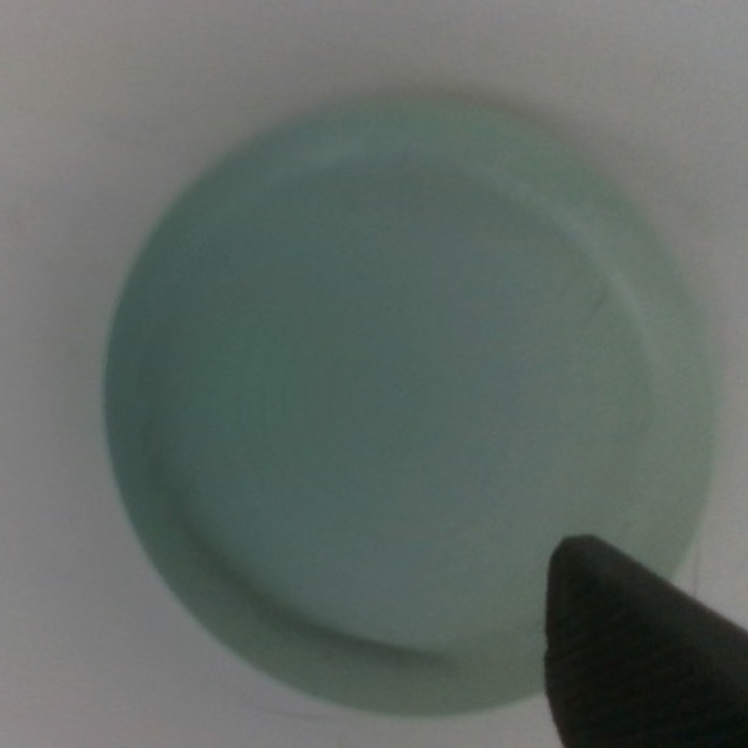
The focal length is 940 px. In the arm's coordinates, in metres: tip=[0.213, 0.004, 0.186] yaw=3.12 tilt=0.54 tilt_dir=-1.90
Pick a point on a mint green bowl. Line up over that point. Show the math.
Mint green bowl: pixel (412, 391)
Going straight down, the gripper lands at: (162, 562)
Offset right in the image ≈ 0.079 m
Offset up in the image ≈ 0.050 m
Image right, in the arm's axes = (cos(yaw), sin(yaw)) = (cos(3.12), sin(3.12)) = (-1.000, 0.022)
Image up, in the arm's axes = (-sin(yaw), cos(yaw)) = (-0.022, -1.000)
Move = offset right * image right + offset up * image up = 0.079 * (-1.000, 0.022) + 0.050 * (-0.022, -1.000) = (-0.080, -0.048) m
Goal = tip + move = (0.213, 0.004) + (-0.080, -0.048) = (0.133, -0.044) m
Length of the move = sqrt((-0.080)^2 + (-0.048)^2) = 0.093 m
Lined up already (within 0.02 m)? 0.093 >= 0.02, so no
